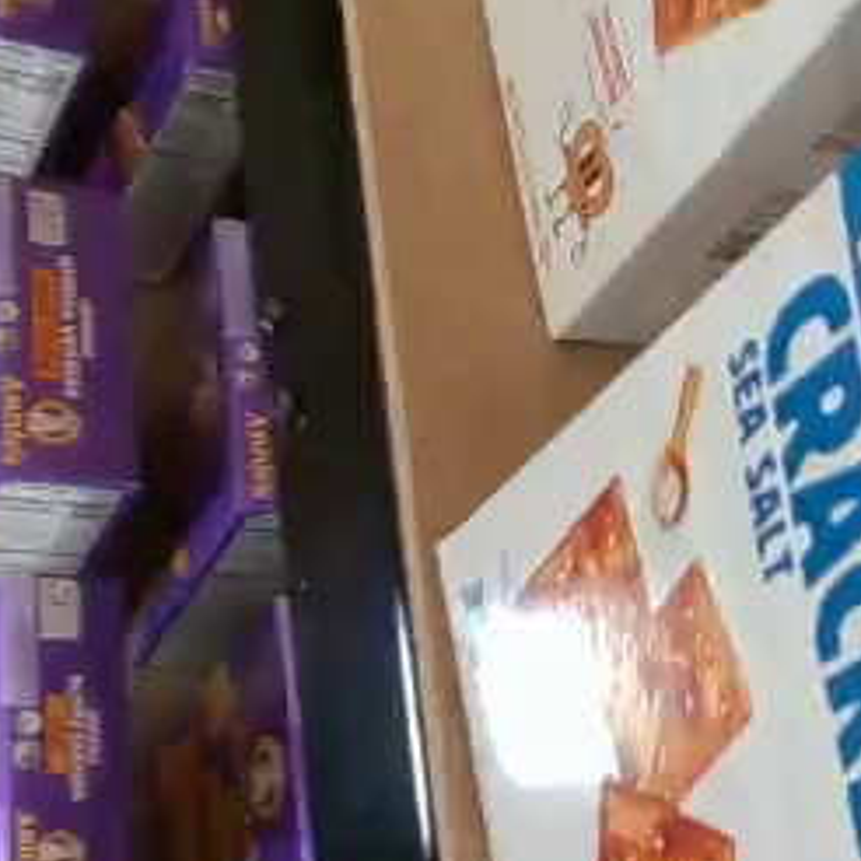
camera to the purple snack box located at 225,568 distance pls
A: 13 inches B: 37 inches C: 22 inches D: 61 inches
B: 37 inches
